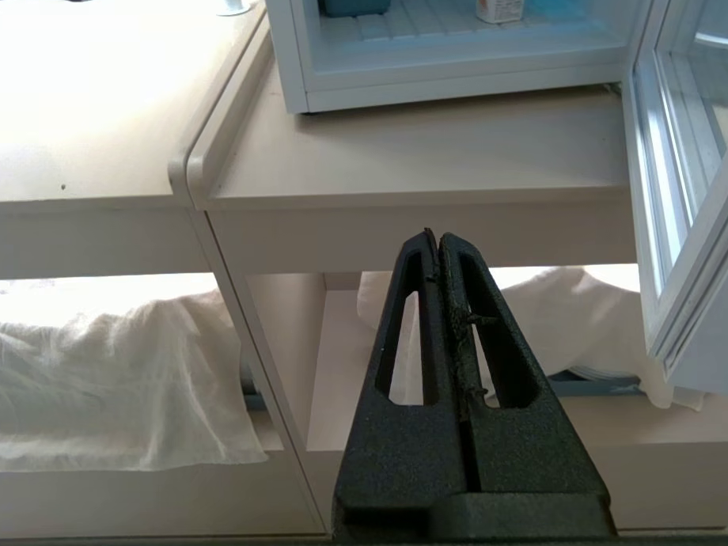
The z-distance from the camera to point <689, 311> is 23 cm.
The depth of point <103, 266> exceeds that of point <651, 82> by 11 cm.
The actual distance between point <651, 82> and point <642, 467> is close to 66 cm.
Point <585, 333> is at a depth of 71 cm.
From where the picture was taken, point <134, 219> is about 48 cm away.
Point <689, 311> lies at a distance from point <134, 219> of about 44 cm.
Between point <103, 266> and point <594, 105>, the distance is 52 cm.
